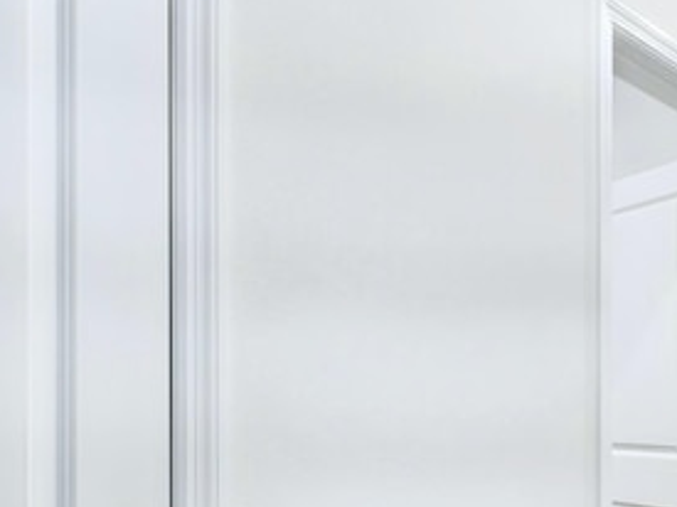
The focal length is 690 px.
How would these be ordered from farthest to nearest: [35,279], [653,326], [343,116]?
1. [653,326]
2. [343,116]
3. [35,279]

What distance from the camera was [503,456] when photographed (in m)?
1.20

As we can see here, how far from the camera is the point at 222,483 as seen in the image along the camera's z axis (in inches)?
36.2

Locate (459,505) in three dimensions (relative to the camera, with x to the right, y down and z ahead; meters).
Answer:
(0.21, 0.44, 1.13)

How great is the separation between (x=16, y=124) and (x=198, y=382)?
13.6 inches

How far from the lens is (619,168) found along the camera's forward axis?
2659mm

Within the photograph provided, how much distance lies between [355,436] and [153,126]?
1.62 ft

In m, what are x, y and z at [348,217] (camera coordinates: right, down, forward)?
(0.02, -0.05, 1.10)

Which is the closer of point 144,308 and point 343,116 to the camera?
point 144,308

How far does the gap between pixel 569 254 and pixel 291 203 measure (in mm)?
630

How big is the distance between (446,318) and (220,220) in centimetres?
41

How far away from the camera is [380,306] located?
1.10 m

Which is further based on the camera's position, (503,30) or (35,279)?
(503,30)

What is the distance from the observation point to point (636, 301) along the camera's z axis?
2.29m

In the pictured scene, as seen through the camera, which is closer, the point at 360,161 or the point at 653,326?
the point at 360,161

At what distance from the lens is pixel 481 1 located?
1330 mm

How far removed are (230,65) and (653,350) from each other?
1.77 m

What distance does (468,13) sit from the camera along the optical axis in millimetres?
1308

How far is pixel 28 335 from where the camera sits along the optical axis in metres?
0.88

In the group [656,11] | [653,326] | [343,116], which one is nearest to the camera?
[343,116]

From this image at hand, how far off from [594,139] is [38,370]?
1.12m

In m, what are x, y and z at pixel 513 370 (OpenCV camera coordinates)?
(0.33, 0.22, 1.24)

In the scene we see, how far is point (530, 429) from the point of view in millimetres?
1246
